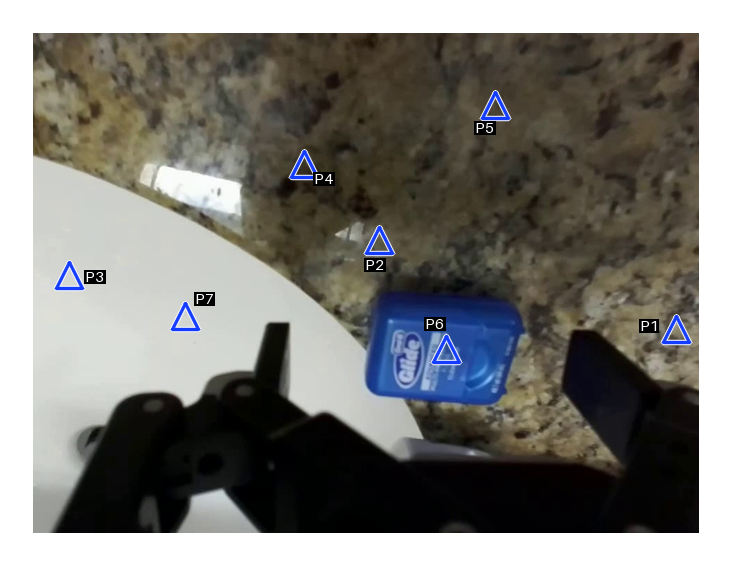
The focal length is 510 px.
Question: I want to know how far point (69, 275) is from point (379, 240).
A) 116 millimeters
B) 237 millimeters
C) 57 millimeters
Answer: A

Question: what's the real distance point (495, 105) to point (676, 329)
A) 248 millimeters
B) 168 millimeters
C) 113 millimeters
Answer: C

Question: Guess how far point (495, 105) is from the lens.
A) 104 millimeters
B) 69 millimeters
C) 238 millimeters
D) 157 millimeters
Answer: D

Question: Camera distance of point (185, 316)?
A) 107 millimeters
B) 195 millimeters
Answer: B

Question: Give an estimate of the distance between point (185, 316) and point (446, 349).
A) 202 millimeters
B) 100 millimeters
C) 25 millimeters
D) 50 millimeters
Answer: B

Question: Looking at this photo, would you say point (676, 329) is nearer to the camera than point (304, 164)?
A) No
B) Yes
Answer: A

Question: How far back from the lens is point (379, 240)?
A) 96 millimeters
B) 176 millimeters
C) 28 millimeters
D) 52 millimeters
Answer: B

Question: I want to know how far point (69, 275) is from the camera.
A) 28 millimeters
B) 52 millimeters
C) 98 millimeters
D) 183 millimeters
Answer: D

